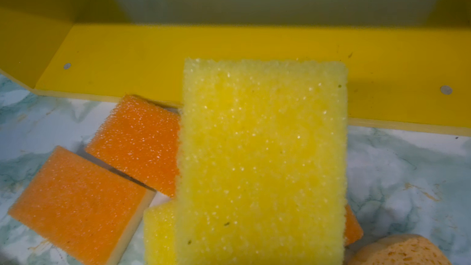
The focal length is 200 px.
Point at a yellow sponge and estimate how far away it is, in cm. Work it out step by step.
Position in the image: (262, 185)
Edges: (177, 203), (344, 207)
Span in the image = √((344 − 177)² + (207 − 203)²) = 167 px
Physical span ≈ 6.9 cm
Depth = focal length × physical span ÷ span in the image = 200 × 6.9 ÷ 167 = 8.3 cm
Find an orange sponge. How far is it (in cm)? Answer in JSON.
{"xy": [79, 204], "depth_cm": 18.7}
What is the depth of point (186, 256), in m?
0.083
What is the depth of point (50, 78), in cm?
26.0
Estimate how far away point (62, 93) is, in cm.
25.4
